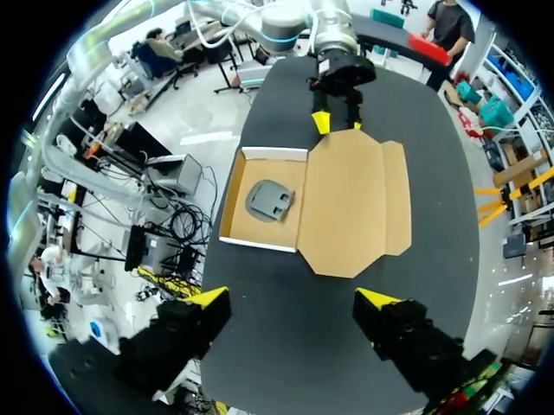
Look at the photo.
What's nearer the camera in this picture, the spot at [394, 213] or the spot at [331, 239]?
The spot at [394, 213]
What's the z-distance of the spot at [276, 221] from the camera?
0.352 m
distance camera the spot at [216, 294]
0.086 m
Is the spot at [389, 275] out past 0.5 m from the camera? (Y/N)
N
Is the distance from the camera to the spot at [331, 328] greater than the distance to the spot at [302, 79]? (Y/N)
N
